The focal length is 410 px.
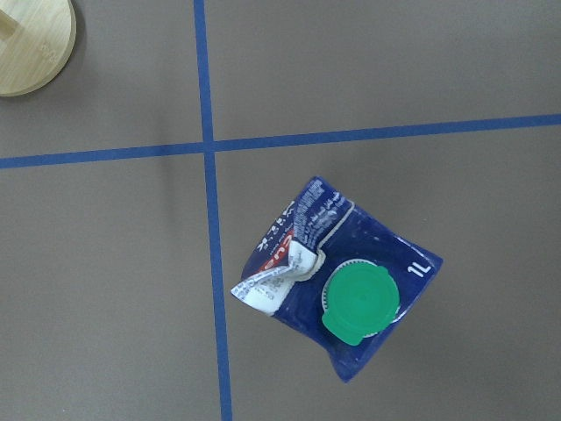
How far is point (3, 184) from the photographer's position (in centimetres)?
38.3

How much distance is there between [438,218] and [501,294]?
88 millimetres

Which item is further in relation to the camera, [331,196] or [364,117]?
[364,117]

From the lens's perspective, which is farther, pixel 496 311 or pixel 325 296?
pixel 496 311

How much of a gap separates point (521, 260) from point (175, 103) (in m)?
0.348

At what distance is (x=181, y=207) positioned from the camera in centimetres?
37.7

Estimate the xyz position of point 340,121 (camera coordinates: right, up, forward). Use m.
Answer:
(0.055, 0.084, 0.376)

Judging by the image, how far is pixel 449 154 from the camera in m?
0.373

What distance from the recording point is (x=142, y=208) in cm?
37.8

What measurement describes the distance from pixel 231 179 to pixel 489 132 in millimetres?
240

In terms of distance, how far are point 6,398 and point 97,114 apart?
10.95 inches

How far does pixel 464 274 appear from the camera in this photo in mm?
369

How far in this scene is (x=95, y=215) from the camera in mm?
379

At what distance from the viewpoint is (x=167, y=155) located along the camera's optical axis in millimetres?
379

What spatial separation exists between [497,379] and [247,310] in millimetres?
233

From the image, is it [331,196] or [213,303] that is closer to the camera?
[331,196]

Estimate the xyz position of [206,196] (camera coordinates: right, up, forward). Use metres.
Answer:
(-0.069, 0.015, 0.377)

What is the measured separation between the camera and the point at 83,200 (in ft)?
1.247

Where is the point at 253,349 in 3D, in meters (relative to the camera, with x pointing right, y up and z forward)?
(-0.025, -0.124, 0.372)

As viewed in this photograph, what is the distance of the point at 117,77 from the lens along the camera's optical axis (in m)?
0.383

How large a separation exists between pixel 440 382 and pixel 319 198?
0.921 feet
